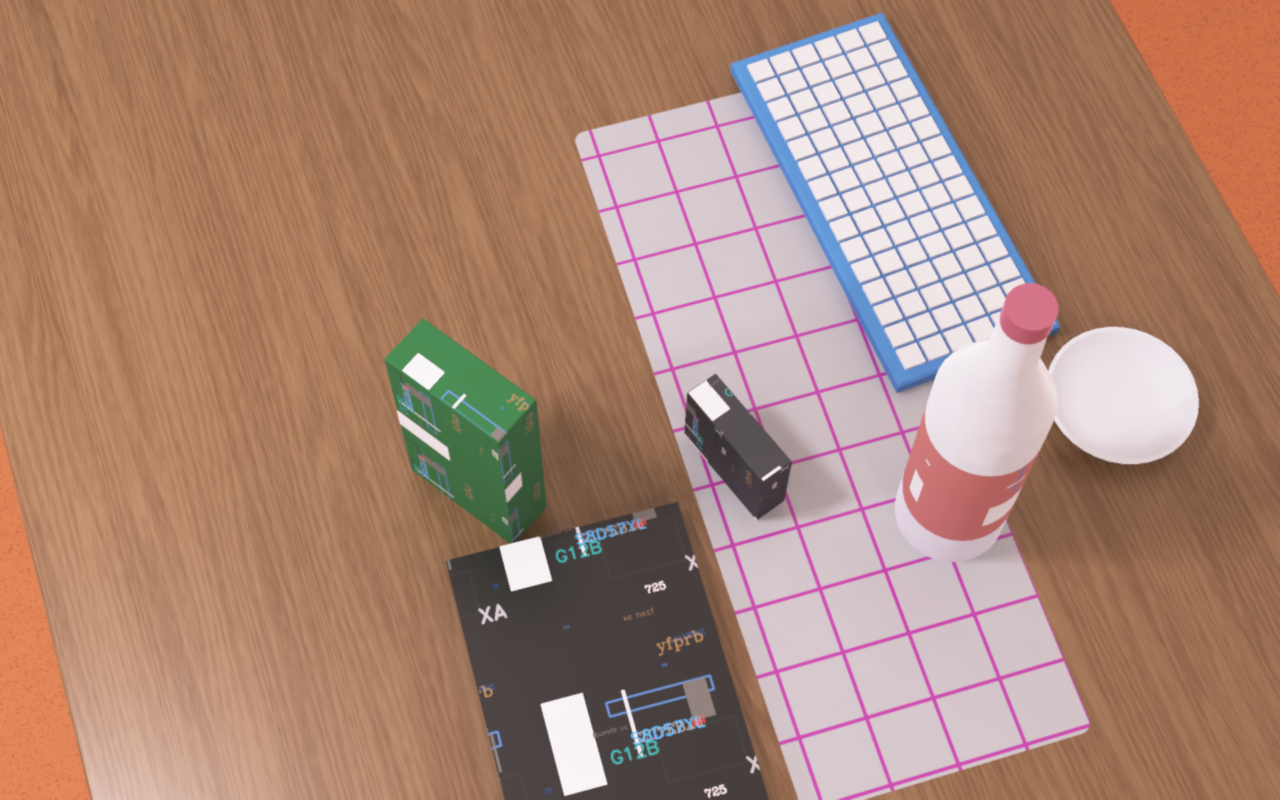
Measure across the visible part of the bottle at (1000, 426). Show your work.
Physical size ~ 7.3 cm
Edges: (928, 401), (1043, 441)
Size in pixels = sqrt((1043 - 928)**2 + (441 - 401)**2) = 122 px
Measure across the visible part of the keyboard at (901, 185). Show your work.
Physical size ~ 13.3 cm
Edges: (813, 231), (962, 154)
Size in pixels = sqrt((962 - 813)**2 + (231 - 154)**2) = 168 px
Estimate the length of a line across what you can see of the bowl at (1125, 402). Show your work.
Physical size ~ 10.3 cm
Edges: (1117, 327), (1132, 463)
Size in pixels = sqrt((1132 - 1117)**2 + (463 - 327)**2) = 137 px
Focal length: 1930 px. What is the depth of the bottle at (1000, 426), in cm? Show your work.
Distance from the camera = focal length * physical size / size in pixels = 1930 * 7.3 / 122 = 115.5 cm
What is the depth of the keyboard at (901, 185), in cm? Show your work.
Distance from the camera = focal length * physical size / size in pixels = 1930 * 13.3 / 168 = 152.8 cm
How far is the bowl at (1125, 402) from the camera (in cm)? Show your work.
Distance from the camera = focal length * physical size / size in pixels = 1930 * 10.3 / 137 = 145.1 cm
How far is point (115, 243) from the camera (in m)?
1.434
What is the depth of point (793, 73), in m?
1.483
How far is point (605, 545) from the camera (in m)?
1.316
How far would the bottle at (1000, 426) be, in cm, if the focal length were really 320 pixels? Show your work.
Distance from the camera = focal length * physical size / size in pixels = 320 * 7.3 / 122 = 19.1 cm
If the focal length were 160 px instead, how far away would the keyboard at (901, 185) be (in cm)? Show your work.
Distance from the camera = focal length * physical size / size in pixels = 160 * 13.3 / 168 = 12.7 cm
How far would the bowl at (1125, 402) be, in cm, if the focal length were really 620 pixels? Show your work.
Distance from the camera = focal length * physical size / size in pixels = 620 * 10.3 / 137 = 46.6 cm
